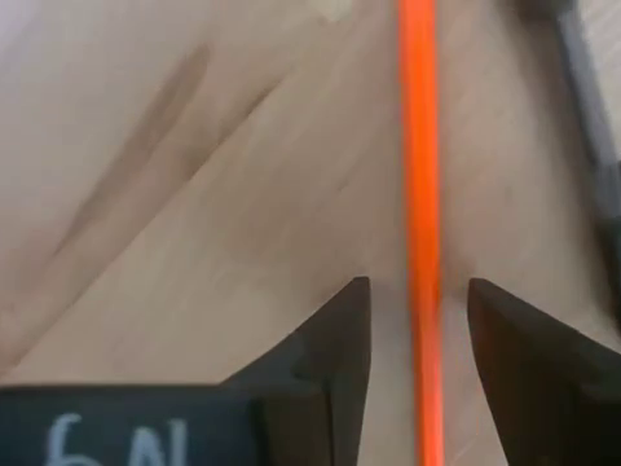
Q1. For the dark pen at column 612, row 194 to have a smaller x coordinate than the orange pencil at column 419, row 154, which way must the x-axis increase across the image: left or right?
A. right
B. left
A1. B

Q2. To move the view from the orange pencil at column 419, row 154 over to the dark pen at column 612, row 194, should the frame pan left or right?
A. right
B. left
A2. A

